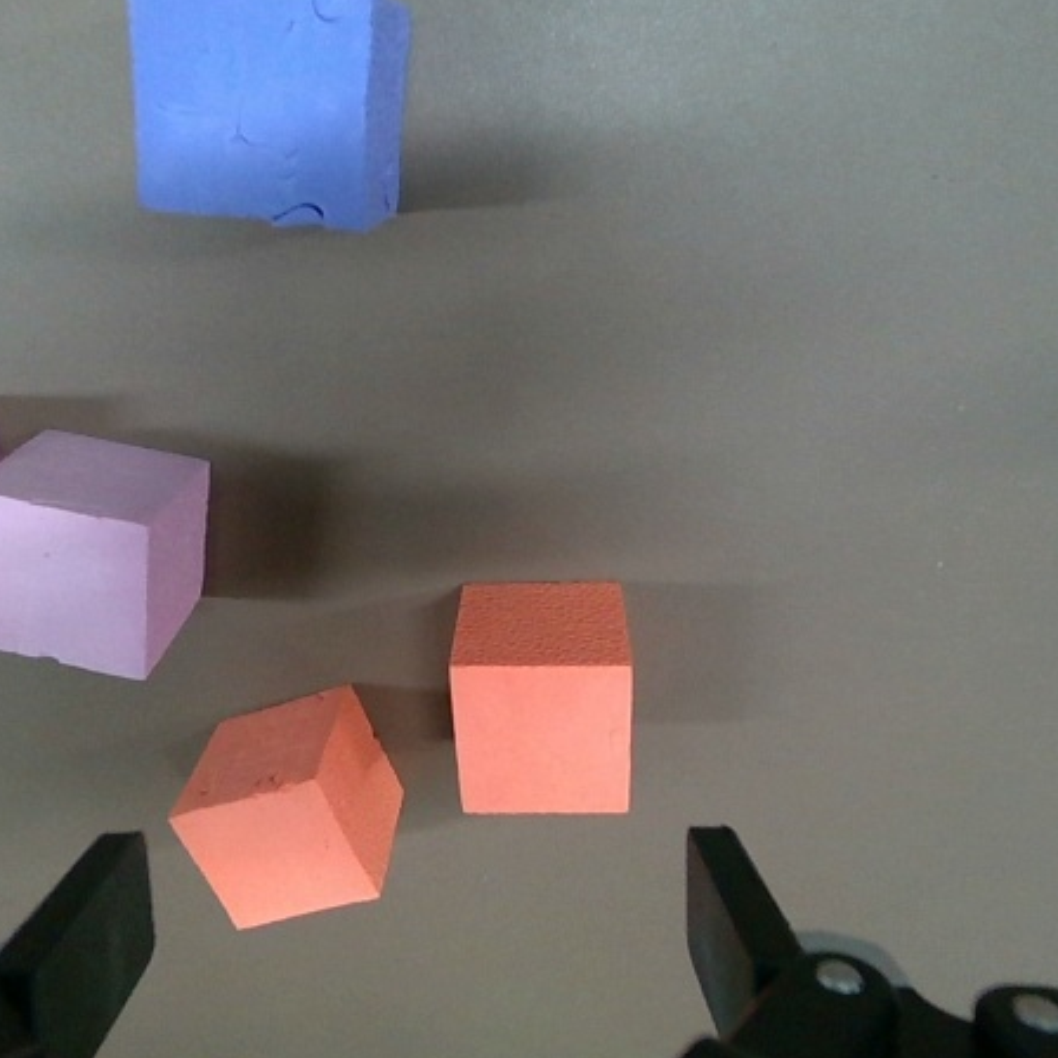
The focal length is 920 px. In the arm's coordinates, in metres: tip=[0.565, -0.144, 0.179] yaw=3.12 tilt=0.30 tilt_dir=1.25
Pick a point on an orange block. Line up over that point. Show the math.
Orange block: pixel (289, 811)
Spot straight below the gripper: (487, 476)
Gap right in the picture ≈ -0.069 m
Gap up in the picture ≈ -0.108 m
Picture right, in the arm's axes = (cos(yaw), sin(yaw)) = (cos(3.12), sin(3.12)) = (-1.000, 0.022)
Picture up, in the arm's axes = (-sin(yaw), cos(yaw)) = (-0.022, -1.000)
Move = gap right · picture right + gap up · picture up = -0.069 · (-1.000, 0.022) + (-0.108) · (-0.022, -1.000) = (0.071, 0.106) m
Goal = tip + move = (0.565, -0.144) + (0.071, 0.106) = (0.636, -0.038) m
Length of the move = √(0.071² + 0.106²) = 0.128 m
Lined up before moving (within 0.02 m)? 0.128 ≥ 0.02, so no
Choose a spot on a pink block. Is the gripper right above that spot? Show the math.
Pink block: pixel (88, 527)
Spot straight below the gripper: (487, 476)
Gap right in the picture ≈ -0.121 m
Gap up in the picture ≈ 0.003 m
Picture right, in the arm's axes = (cos(yaw), sin(yaw)) = (cos(3.12), sin(3.12)) = (-1.000, 0.022)
Picture up, in the arm's axes = (-sin(yaw), cos(yaw)) = (-0.022, -1.000)
Move = gap right · picture right + gap up · picture up = -0.121 · (-1.000, 0.022) + 0.003 · (-0.022, -1.000) = (0.121, -0.006) m
Goal = tip + move = (0.565, -0.144) + (0.121, -0.006) = (0.686, -0.150) m
Length of the move = √(0.121² + (-0.006)²) = 0.121 m
Lined up (within 0.02 m)? 0.121 ≥ 0.02, so no
